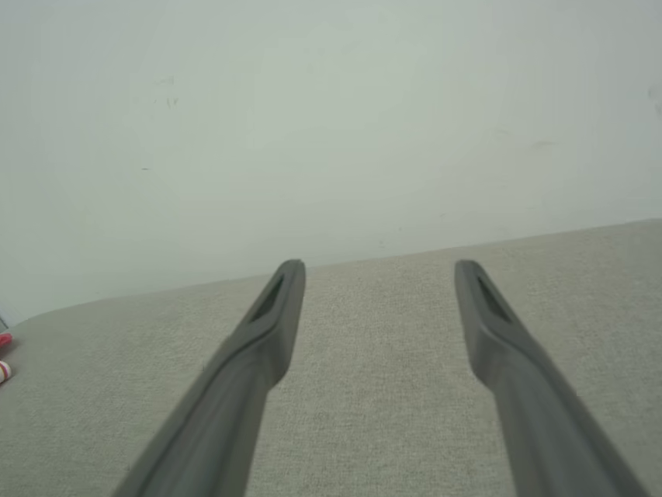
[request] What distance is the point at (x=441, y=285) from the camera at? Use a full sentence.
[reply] The distance between the lens and the point at (x=441, y=285) is 386mm.
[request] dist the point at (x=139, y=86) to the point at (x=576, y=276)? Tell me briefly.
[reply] Straight-line distance, the point at (x=139, y=86) to the point at (x=576, y=276): 673mm.
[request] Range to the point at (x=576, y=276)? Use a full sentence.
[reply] Measured from the camera, the point at (x=576, y=276) is 336mm away.
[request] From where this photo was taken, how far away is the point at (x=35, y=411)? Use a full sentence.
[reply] In this image, the depth of the point at (x=35, y=411) is roughly 397mm.
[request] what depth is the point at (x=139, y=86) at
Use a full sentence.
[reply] The point at (x=139, y=86) sits 629mm from the camera.
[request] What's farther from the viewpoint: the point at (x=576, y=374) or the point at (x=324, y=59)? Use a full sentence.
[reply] In terms of distance to the camera, between the point at (x=576, y=374) and the point at (x=324, y=59) the larger belongs to the point at (x=324, y=59).
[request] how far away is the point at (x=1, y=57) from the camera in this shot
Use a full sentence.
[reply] From where the picture was taken, the point at (x=1, y=57) is about 659mm away.
